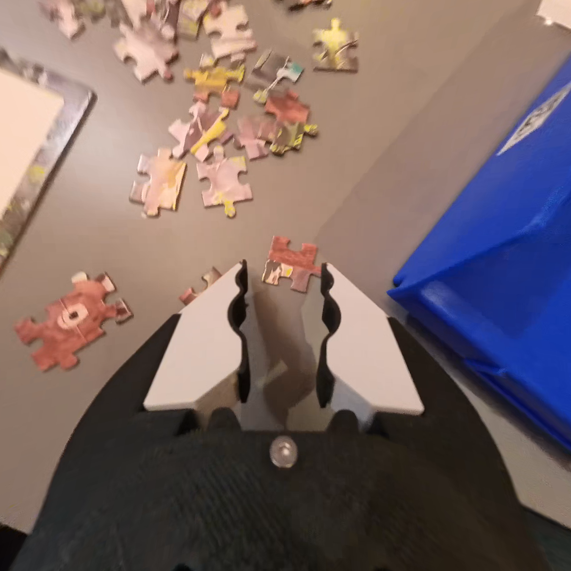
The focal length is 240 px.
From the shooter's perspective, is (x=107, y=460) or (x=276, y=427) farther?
(x=276, y=427)

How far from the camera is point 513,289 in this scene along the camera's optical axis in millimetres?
175

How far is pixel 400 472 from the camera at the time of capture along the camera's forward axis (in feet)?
0.154

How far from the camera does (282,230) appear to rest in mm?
169

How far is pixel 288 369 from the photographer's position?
0.527 feet

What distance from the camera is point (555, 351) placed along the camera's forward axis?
6.80 inches

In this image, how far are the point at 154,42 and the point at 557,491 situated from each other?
16.59 inches

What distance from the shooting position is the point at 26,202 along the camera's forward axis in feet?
0.514

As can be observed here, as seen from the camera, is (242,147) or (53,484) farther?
(242,147)

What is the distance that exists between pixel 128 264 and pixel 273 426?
0.143 metres

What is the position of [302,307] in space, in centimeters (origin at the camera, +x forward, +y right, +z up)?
(16.5, 1.2, -1.5)

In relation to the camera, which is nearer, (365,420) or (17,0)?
(365,420)

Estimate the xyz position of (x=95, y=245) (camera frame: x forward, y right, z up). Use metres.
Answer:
(0.158, -0.125, 0.026)

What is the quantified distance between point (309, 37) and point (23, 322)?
0.923 feet

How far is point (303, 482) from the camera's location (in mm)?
45

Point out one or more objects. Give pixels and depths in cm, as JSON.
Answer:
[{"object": "blue bin", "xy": [494, 247], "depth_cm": 7.8}]

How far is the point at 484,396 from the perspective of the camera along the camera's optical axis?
6.60 inches

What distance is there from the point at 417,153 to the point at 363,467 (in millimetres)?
207
